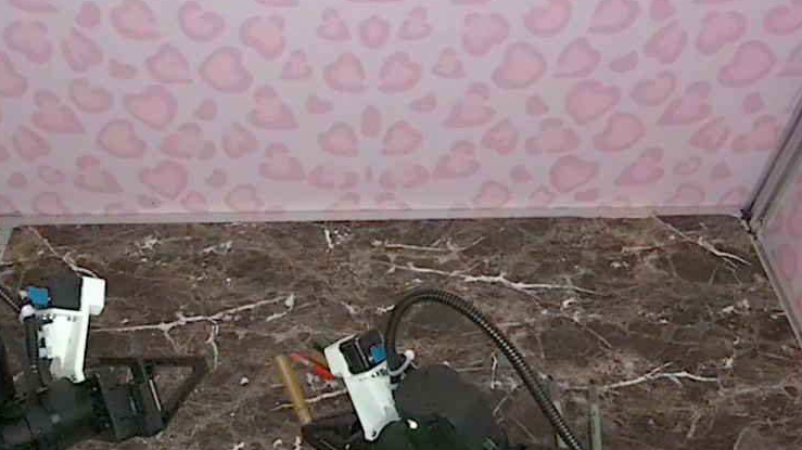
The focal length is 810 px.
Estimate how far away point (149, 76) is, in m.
1.084
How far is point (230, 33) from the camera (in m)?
1.039
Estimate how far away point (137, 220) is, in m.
1.245
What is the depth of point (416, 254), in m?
1.191
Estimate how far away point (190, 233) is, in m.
1.219
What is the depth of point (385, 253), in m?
1.194
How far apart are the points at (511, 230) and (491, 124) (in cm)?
16.7
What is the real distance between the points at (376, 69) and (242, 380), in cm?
44.6
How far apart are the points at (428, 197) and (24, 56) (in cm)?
60.4
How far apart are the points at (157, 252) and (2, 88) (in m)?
0.304
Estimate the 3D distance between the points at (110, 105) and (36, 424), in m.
0.598
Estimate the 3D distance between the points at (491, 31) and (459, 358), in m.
0.423
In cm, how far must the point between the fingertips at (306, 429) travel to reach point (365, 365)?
14.0
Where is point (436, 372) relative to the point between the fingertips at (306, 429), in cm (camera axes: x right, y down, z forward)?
11.1, -7.4, -15.5
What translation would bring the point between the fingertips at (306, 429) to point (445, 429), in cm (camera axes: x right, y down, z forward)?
11.4, -3.2, -18.2
